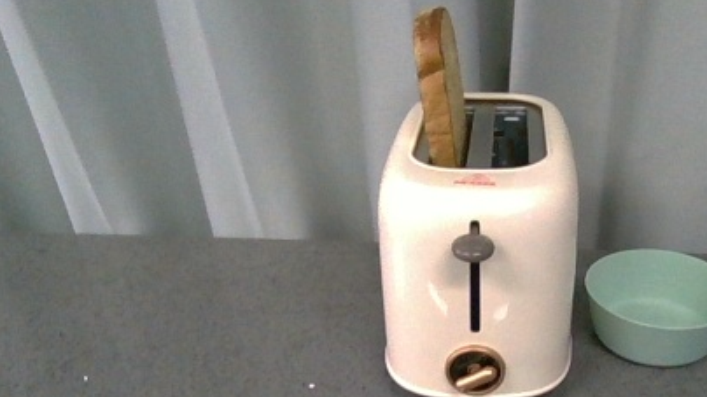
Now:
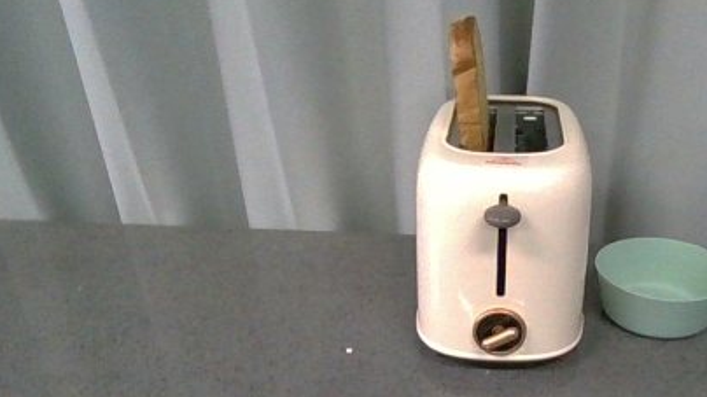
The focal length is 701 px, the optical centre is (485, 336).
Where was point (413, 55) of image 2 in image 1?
[382, 48]
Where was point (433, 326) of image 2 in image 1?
[402, 363]
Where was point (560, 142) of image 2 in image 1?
[543, 153]
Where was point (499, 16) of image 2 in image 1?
[478, 1]
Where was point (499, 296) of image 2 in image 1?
[474, 332]
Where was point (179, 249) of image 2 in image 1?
[134, 262]
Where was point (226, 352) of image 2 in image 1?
[176, 389]
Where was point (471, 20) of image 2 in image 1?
[440, 12]
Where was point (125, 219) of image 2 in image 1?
[77, 228]
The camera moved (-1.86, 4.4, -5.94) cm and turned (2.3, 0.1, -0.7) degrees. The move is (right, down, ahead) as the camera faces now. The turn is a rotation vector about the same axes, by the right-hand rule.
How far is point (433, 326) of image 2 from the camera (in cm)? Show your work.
In image 1: (402, 363)
Lens distortion: small
Corrected for the turn = (402, 363) rotated by (-2.3, -0.1, 0.7) degrees = (400, 390)
Shift in y = 390 − 326 = 64 px
Pixels from centre = 390 − 336 = 54 px
Depth = (focal length × move down − pixels from centre × move ahead) ÷ shift = (701 × 4.4 − 54 × (-5.94)) ÷ 64 = (3084.4 − (-320.76)) ÷ 64 = 3405.16 ÷ 64 = 53.2 cm
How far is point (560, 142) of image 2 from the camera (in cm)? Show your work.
In image 1: (543, 153)
Lens distortion: small
Corrected for the turn = (543, 153) rotated by (-2.3, -0.1, 0.7) degrees = (543, 183)
Shift in y = 183 − 142 = 41 px
Pixels from centre = 183 − 336 = -153 px
Depth = (focal length × move down − pixels from centre × move ahead) ÷ shift = (701 × 4.4 − (-153) × (-5.94)) ÷ 41 = (3084.4 − 908.82) ÷ 41 = 2175.58 ÷ 41 = 53.1 cm
